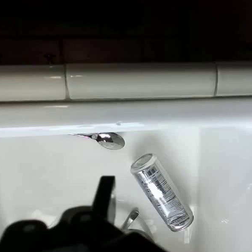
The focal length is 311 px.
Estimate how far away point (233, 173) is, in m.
0.44
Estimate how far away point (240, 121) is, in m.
0.33
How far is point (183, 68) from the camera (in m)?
0.30
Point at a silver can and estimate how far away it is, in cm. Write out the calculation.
Location: (162, 193)
Edges: (139, 157), (186, 228)
Size in the image = √((186 - 139)² + (228 - 157)²) = 85 px
Real size ≈ 15.7 cm
Distance = focal length × real size / size in the image = 311 × 15.7 / 85 = 57.4 cm
